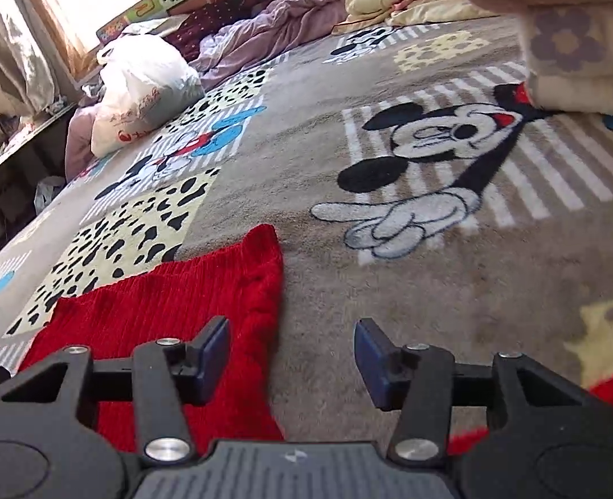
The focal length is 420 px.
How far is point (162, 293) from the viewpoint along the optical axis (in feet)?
1.116

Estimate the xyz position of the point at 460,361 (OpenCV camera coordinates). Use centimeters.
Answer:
(7.4, 5.4, 19.0)

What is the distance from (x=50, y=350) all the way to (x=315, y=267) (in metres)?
0.264

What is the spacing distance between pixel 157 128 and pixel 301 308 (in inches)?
36.72

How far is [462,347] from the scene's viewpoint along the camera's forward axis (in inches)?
7.70

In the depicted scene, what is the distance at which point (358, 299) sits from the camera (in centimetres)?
25.5

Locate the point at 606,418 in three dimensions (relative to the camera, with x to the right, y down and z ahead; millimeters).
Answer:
(53, 31, 57)

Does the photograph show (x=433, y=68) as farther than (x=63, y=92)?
No

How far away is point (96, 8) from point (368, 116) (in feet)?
5.597

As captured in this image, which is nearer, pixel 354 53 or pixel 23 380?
pixel 23 380

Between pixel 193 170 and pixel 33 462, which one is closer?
pixel 33 462

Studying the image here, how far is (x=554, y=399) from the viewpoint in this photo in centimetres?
7.2

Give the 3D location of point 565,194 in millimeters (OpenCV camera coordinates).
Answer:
(168, -33, 236)

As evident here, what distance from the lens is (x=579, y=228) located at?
0.691 ft

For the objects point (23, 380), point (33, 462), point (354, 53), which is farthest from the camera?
point (354, 53)

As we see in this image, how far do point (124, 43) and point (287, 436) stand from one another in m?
1.260

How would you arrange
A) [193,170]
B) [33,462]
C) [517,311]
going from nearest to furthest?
[33,462] → [517,311] → [193,170]

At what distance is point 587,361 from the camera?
153mm

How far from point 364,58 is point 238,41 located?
0.616m

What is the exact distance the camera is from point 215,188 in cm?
49.9

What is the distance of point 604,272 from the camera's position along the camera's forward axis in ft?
0.595

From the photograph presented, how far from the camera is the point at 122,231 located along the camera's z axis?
523 millimetres

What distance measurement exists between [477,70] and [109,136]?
996 millimetres
